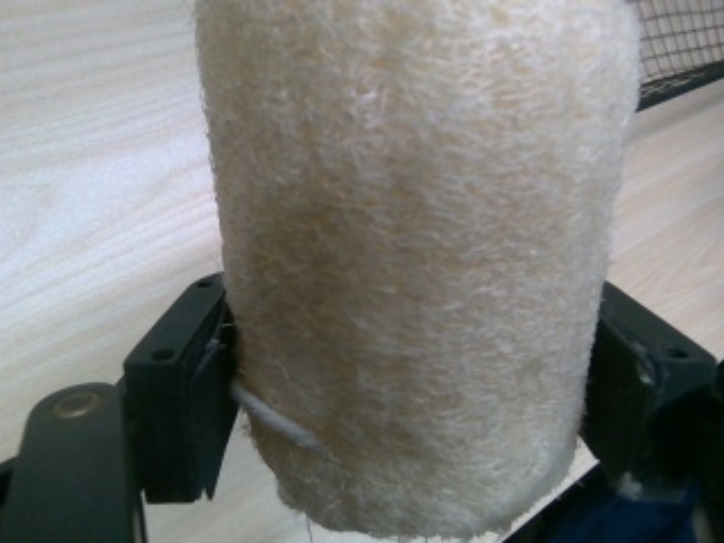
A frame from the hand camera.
<question>What depth does the camera see pixel x=440, y=403 at? Round it.</question>
<answer>0.06 m</answer>
<question>Can you tell if pixel x=184, y=351 is closer to the camera than pixel x=166, y=177?</question>
<answer>Yes</answer>
<question>Could you estimate how far the roll @ x=412, y=261 is from the camera? Round it.</question>
<answer>0.06 m</answer>
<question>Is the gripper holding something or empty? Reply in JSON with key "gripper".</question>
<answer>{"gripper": "holding something"}</answer>
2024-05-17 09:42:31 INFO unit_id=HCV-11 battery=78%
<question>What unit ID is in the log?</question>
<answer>The unit ID in the log is HCV-11.</answer>
<question>What is the distance between pixel x=442, y=519 and the roll @ x=412, y=261, measured point to point? Round it.</question>
<answer>0.04 m</answer>
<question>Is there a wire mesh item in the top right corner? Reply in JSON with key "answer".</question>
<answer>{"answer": "yes"}</answer>
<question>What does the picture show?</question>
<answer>A black gripper holds a beige, fibrous loofah above a light wood-grain surface, with part of a black-rimmed mesh item in the top right corner.</answer>
